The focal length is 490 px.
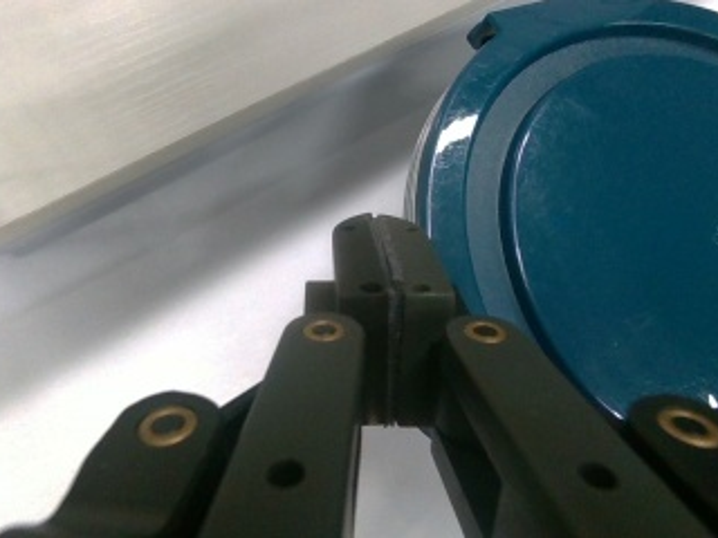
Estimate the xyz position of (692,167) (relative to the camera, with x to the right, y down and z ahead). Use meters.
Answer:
(0.091, -0.028, 0.135)

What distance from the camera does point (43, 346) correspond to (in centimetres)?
14.5

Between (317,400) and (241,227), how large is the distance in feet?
0.38

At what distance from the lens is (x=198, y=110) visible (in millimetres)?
161

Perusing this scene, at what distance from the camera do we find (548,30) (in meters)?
0.14

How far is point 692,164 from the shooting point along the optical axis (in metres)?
0.14

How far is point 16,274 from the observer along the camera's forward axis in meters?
0.15

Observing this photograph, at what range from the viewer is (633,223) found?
0.406ft

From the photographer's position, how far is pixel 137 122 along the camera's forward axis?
15.6cm

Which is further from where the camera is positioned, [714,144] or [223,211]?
[223,211]

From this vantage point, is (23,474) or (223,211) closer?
(23,474)

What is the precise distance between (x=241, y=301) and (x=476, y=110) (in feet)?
0.31

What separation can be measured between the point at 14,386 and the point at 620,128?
188 mm

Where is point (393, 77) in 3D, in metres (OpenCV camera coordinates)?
(0.014, -0.078, 0.198)

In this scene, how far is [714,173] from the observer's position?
0.444ft

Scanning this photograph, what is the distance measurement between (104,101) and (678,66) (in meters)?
0.18

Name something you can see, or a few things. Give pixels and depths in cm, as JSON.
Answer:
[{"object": "blue lid", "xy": [654, 225], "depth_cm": 12.5}]

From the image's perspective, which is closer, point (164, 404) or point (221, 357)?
point (164, 404)
